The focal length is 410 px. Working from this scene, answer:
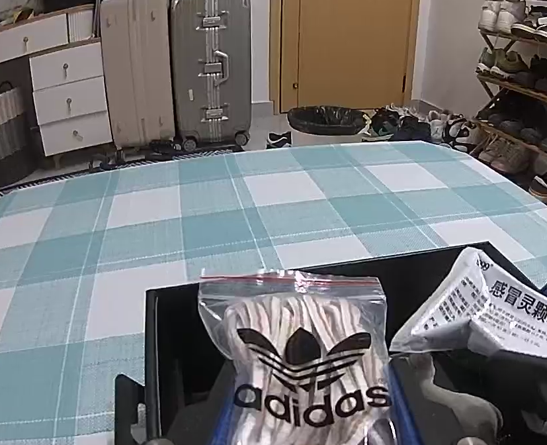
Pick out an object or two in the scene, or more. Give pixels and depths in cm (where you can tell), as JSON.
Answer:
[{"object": "sachet", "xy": [505, 319], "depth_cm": 12.9}, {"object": "open black box", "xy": [167, 328]}]

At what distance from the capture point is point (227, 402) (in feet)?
0.31

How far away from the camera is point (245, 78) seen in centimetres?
172.6

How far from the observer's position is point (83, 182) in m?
0.47

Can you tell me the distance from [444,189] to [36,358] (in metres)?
0.43

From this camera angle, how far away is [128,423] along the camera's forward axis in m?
0.12

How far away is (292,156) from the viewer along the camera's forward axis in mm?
512

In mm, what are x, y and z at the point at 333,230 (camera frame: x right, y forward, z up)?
(52, 352, -7)

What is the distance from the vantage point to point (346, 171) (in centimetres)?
47.4

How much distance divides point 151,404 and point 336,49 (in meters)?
2.41

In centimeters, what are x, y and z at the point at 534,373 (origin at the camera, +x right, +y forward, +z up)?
(7.7, 9.6, -4.3)

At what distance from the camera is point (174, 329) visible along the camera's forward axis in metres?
0.17

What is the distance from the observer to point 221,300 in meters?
0.14

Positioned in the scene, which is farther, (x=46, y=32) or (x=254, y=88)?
(x=254, y=88)

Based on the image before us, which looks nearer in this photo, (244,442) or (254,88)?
(244,442)

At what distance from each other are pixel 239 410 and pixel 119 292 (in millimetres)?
211

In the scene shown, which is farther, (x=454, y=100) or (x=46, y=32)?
(x=454, y=100)

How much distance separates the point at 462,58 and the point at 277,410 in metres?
2.37
